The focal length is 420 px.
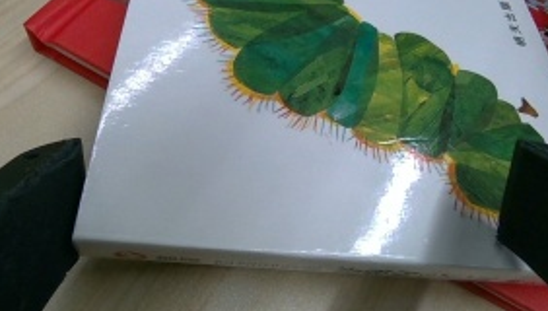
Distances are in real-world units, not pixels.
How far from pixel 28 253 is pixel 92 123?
57 mm

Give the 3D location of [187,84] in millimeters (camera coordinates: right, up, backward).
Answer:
(-19, 15, -90)

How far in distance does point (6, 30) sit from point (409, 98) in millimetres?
119

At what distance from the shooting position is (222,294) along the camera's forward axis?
10.5cm

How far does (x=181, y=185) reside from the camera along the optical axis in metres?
0.080

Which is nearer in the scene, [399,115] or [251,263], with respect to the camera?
[251,263]

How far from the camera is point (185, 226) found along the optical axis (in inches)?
3.04

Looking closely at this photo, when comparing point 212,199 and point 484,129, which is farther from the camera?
point 484,129

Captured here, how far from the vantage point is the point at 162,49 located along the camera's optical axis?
0.093m

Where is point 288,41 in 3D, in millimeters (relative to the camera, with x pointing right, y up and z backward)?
(4, 30, -111)

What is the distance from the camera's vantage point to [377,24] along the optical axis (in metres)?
0.122

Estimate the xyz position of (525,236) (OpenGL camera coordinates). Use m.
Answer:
(0.047, -0.015, -0.082)

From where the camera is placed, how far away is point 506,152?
0.105m

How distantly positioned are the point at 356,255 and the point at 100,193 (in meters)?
0.052

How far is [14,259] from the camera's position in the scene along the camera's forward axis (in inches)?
2.42

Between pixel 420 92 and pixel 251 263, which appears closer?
pixel 251 263

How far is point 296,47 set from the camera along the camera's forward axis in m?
0.110

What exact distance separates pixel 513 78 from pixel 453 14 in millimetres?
27

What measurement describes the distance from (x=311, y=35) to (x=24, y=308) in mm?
89

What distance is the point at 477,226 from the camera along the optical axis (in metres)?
0.092
